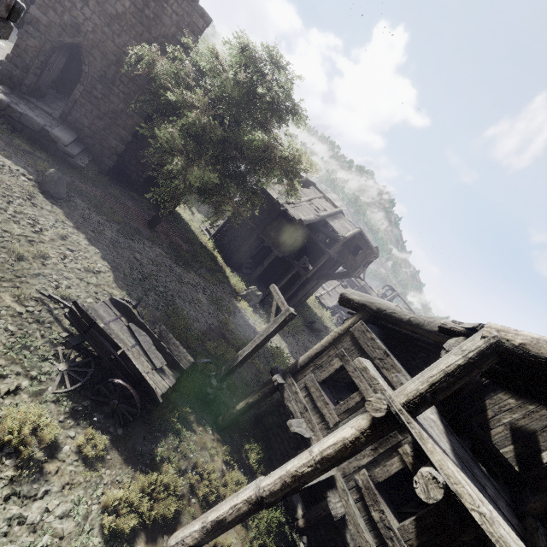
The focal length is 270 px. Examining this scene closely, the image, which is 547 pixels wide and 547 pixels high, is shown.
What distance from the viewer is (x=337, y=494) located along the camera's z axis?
6.18 m

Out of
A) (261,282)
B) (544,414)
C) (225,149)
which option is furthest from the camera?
(261,282)

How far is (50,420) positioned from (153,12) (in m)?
18.8

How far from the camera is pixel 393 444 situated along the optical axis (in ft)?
19.4

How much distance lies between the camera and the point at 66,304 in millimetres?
7199

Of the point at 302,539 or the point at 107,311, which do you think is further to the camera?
the point at 302,539

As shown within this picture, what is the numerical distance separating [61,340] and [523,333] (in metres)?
9.19

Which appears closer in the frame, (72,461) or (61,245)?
(72,461)

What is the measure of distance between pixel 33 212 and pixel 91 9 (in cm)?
1156

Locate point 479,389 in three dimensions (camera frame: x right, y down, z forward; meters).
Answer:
(6.67, 3.76, 8.88)

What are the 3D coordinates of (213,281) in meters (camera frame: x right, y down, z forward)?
(-3.83, 0.52, 17.39)

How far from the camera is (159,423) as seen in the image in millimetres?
7285

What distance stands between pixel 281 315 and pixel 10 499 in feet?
21.0

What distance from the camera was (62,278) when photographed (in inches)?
330

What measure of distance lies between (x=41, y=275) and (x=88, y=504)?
19.8 feet

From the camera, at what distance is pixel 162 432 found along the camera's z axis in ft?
23.4

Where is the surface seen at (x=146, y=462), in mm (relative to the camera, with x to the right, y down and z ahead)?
(-2922, 4359, 6297)

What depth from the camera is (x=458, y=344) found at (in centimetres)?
405

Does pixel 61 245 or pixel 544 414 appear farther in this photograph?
pixel 61 245

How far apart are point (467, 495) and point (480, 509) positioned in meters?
0.15

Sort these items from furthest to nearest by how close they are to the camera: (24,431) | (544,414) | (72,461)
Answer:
(544,414)
(72,461)
(24,431)

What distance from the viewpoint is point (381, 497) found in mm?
5824

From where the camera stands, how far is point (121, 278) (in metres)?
10.7
